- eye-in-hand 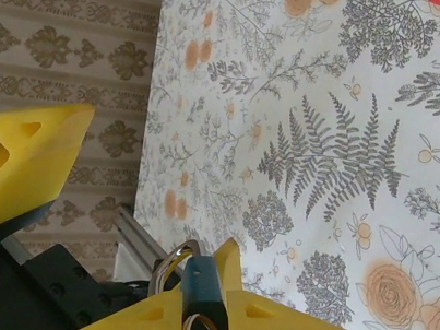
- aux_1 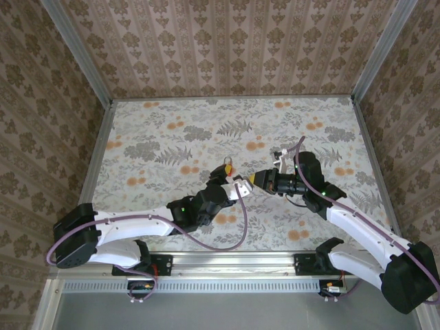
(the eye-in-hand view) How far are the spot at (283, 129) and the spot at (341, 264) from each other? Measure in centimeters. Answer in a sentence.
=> The direct distance between the spot at (283, 129) and the spot at (341, 264) works out to 12.7cm.
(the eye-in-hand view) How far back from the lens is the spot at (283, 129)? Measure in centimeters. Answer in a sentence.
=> The distance from the camera to the spot at (283, 129) is 38.1cm.
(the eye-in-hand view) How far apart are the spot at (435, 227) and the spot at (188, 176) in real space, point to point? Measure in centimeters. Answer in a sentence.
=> The spot at (435, 227) and the spot at (188, 176) are 33.8cm apart.
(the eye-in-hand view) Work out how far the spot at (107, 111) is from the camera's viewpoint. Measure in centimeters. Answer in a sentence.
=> The spot at (107, 111) has a depth from the camera of 74.6cm.
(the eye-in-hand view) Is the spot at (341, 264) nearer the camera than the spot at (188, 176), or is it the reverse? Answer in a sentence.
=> Of the spot at (341, 264) and the spot at (188, 176), the camera is closer to the spot at (341, 264).
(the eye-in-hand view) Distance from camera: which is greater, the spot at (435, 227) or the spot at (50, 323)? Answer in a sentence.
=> Comparing the spot at (50, 323) and the spot at (435, 227), the more distant object is the spot at (435, 227).
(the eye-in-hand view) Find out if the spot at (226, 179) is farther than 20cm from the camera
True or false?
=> true
